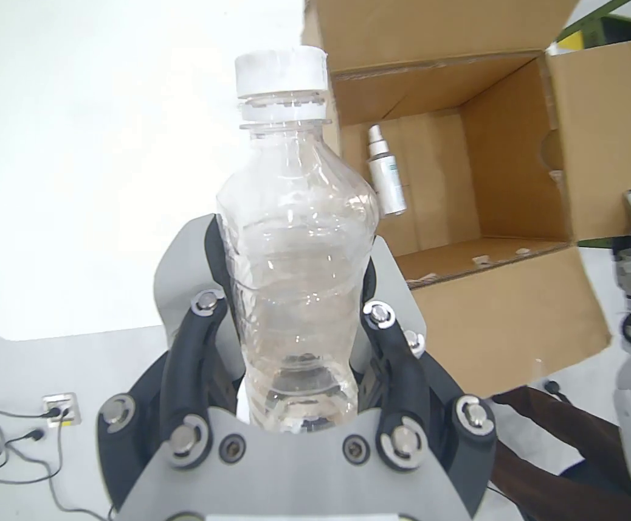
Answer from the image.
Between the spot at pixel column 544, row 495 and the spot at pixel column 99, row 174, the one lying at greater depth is the spot at pixel column 544, row 495.
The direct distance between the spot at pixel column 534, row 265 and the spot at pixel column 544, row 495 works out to 37.9 in.
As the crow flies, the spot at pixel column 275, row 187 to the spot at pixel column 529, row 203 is 17.0 in.
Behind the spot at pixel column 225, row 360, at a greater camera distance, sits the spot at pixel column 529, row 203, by 12.0 in.
